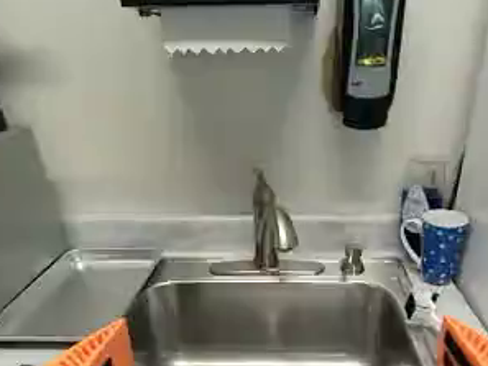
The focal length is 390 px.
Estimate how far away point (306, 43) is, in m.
0.780
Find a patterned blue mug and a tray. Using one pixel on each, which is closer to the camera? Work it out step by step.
Patterned blue mug: at (442, 227), depth: about 76.1 cm
Tray: at (89, 288), depth: about 84.8 cm
Depths: 76.1 < 84.8
Closer: patterned blue mug
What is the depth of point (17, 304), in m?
0.761
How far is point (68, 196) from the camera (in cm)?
94.4
